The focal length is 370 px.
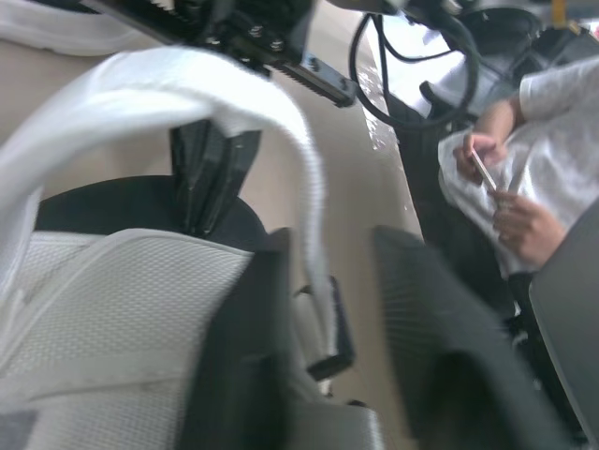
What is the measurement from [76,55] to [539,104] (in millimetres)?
911

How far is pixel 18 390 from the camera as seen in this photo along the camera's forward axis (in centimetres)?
8.0

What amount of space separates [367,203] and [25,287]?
0.201m

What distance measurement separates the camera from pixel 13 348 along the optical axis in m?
0.083

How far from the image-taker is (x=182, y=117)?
67 millimetres

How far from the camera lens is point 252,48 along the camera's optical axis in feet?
0.449

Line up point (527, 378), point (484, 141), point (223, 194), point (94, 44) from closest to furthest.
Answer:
point (527, 378) < point (223, 194) < point (94, 44) < point (484, 141)

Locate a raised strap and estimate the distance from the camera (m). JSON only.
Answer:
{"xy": [188, 84], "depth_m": 0.065}

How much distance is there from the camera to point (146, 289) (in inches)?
3.82

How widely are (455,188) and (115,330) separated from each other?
0.822m

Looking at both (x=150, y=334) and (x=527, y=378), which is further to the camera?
(x=150, y=334)

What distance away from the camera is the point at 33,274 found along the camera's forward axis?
0.092 metres

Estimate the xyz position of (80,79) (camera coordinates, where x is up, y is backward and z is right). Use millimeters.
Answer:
(27, -69, -42)

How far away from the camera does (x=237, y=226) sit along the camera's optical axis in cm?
15.1

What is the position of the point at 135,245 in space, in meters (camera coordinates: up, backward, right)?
(-0.006, -0.104, -0.047)

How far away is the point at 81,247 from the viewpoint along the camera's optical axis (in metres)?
0.101

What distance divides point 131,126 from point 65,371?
5.9 cm

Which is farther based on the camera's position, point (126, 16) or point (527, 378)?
point (126, 16)
